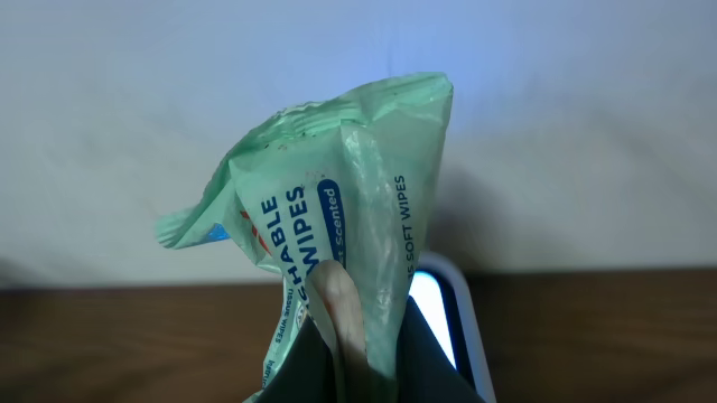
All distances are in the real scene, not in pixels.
Now find how far pixel (x=655, y=380) is from pixel (x=677, y=148). Reply in plain English. Answer: Estimated: 5.2 inches.
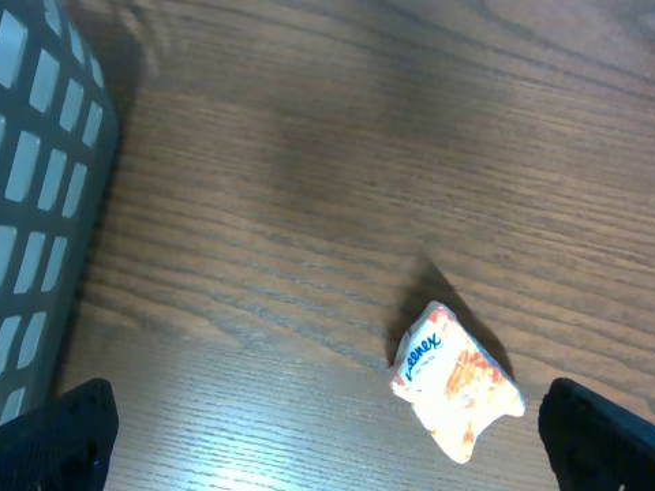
Now find how far pixel (x=472, y=63) is from pixel (x=223, y=137). Reply in plain English. Answer: Estimated: 6.4 inches.
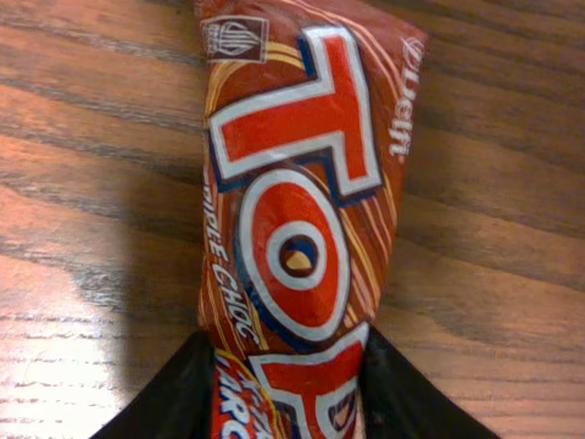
Now find how far pixel (x=506, y=209) is from pixel (x=384, y=361). Reply in plain English. Answer: Estimated: 2.4 inches.
